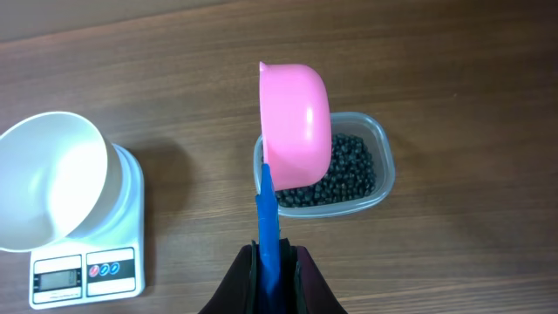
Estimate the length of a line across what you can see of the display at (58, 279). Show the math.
True size ≈ 4.9 cm
Edge pixels: (40, 282), (76, 277)
Size in pixels = √((76 - 40)² + (282 - 277)²) = 36 px
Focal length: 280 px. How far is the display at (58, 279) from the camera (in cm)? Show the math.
Distance = focal length · true size / size in pixels = 280 · 4.9 / 36 = 38.1 cm
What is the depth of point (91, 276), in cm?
36.6
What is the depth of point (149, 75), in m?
0.481
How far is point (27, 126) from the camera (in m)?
0.352
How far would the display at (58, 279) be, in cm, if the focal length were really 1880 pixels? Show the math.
Distance = focal length · true size / size in pixels = 1880 · 4.9 / 36 = 255.9 cm
